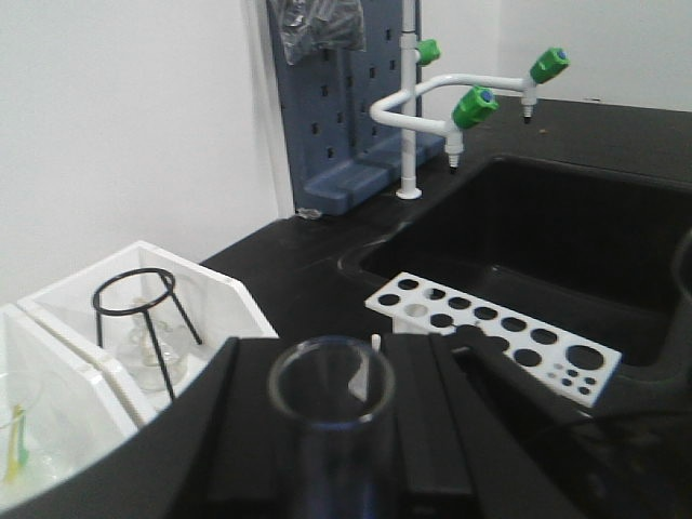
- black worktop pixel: (303, 261)
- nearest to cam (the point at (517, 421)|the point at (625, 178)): The point at (517, 421).
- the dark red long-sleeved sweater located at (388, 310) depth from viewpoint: Dark red long-sleeved sweater not found.
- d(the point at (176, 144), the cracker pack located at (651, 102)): Not in view.
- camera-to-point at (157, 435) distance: 3.1 inches.
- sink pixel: (562, 238)
